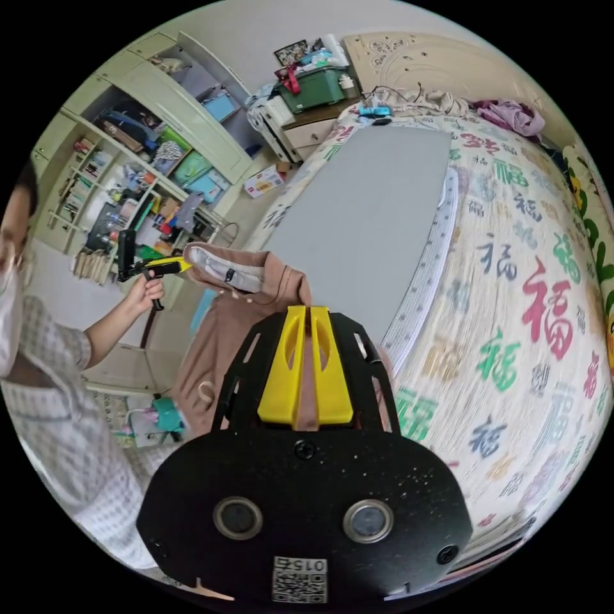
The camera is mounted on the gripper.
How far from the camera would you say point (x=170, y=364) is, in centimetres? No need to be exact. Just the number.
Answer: 201
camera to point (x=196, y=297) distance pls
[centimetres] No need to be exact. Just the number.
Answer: 205
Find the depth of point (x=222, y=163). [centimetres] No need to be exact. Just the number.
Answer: 185
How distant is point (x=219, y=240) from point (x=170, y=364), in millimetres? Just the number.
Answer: 1880
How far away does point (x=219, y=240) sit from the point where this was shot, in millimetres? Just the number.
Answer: 2196
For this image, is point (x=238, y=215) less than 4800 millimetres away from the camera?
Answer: yes
